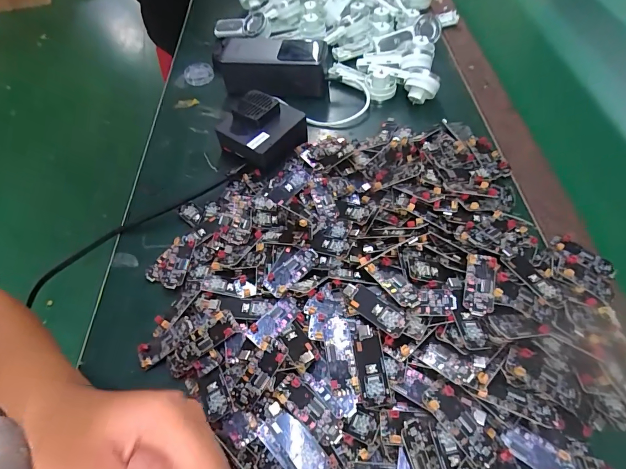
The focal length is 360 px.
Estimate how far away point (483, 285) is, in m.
0.256
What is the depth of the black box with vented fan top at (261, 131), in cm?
39.8
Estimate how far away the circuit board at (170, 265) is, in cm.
32.9
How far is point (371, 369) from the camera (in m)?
0.242
